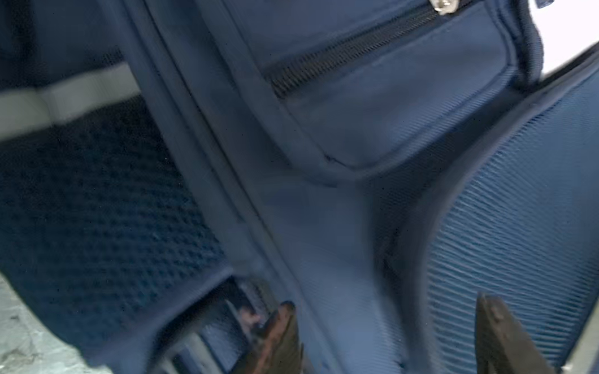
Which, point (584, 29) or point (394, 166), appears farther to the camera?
point (584, 29)

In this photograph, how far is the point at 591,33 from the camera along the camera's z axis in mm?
198

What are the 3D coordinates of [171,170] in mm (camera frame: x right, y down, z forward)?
(-35, -6, 123)

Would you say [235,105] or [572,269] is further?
[572,269]

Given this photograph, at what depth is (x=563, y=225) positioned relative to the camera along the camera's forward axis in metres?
0.17

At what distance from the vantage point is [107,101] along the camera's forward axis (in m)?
0.12

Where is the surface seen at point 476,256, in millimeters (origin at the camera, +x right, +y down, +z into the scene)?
(66, 25, 137)

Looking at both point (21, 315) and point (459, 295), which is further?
point (21, 315)

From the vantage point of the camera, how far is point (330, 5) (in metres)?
0.13

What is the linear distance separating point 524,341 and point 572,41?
0.20m

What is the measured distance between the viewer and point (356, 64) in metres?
0.14

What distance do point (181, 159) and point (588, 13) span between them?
255mm

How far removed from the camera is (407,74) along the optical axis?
0.14m

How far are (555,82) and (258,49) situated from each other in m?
0.16

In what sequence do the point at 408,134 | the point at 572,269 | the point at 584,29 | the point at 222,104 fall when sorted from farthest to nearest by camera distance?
1. the point at 584,29
2. the point at 572,269
3. the point at 408,134
4. the point at 222,104

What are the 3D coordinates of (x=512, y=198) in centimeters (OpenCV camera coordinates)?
(8.8, 0.5, 14.5)

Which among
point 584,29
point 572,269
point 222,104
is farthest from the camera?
point 584,29

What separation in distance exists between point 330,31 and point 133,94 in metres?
0.06

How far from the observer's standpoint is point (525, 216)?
5.89 inches

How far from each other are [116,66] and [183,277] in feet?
0.20

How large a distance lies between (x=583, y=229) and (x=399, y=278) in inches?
5.10

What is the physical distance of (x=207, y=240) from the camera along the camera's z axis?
0.12 m

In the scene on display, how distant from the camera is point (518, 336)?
7.2 cm
